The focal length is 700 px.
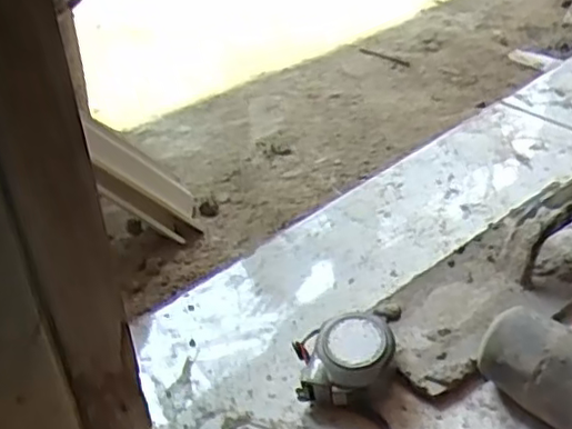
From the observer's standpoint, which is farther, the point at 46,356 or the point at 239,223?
the point at 239,223

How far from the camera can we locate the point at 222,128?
39.50 inches

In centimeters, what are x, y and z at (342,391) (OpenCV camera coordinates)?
(3.9, 12.2, 48.0)

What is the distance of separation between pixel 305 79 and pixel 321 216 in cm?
48.6

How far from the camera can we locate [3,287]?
33.9 centimetres

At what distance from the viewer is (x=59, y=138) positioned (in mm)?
323

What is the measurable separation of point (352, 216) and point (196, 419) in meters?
0.275

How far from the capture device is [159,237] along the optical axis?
772 millimetres

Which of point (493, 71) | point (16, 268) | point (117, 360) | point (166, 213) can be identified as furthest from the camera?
point (493, 71)

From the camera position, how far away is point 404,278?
0.612m

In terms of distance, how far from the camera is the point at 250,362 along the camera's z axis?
53.4 cm

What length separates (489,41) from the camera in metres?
1.256

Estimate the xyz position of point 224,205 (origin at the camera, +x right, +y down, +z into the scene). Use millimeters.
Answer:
(-72, -11, 836)

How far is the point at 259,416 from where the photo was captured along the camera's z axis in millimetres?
497

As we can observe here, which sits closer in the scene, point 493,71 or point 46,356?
point 46,356

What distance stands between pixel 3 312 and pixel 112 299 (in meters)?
0.058

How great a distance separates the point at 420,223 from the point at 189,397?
0.285m

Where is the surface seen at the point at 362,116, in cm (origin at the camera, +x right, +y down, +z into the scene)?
(11.2, -14.4, 102.3)

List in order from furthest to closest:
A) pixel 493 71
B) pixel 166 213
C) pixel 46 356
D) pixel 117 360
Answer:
pixel 493 71, pixel 166 213, pixel 117 360, pixel 46 356

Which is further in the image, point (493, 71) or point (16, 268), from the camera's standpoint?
point (493, 71)

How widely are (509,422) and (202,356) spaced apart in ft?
0.761

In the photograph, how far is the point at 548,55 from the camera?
1.168m

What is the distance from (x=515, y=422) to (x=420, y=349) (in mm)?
86
